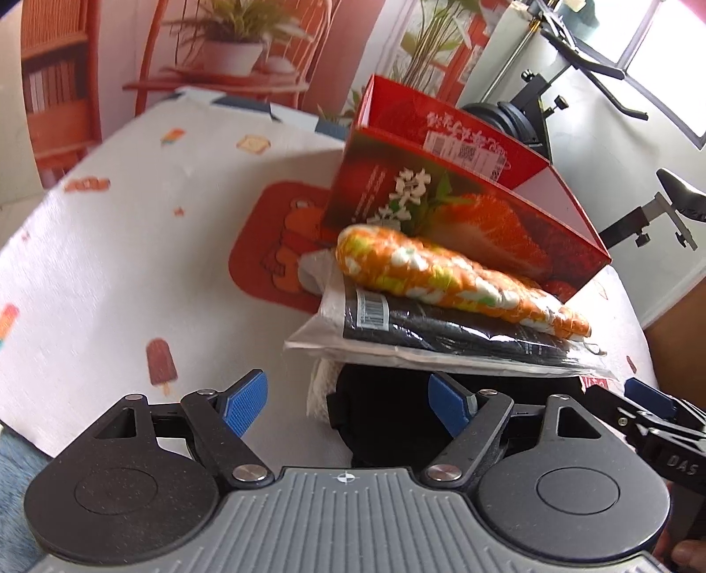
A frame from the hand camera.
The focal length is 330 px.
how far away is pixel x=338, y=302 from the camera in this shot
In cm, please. 18.3 cm
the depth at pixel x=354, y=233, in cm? 20.5 cm
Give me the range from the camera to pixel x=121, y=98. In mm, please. 528 mm
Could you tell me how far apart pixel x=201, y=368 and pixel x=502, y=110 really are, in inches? 51.4 in
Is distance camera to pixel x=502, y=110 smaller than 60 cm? no
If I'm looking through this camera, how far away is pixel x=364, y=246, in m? 0.196 m
